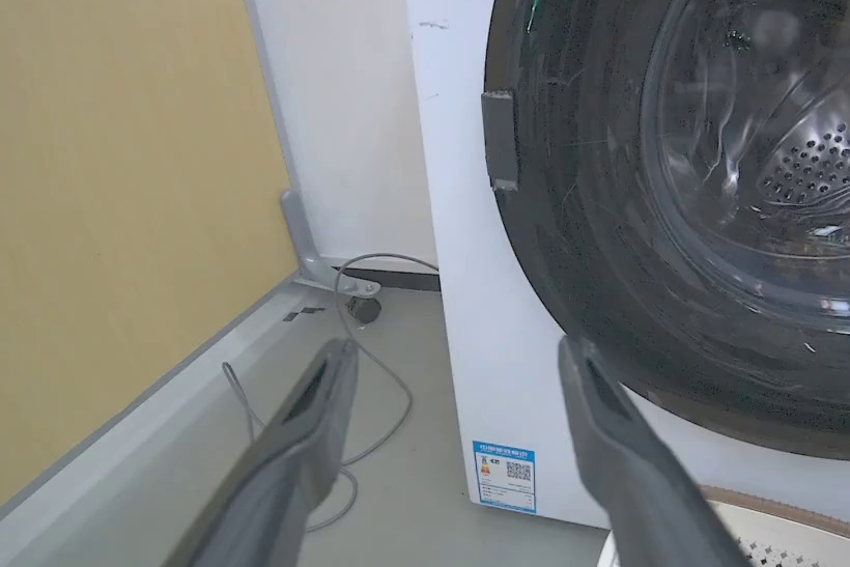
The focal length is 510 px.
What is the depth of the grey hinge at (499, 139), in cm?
31.7
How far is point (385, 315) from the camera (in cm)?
108.5
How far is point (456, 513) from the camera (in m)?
0.66
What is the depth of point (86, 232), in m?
0.69
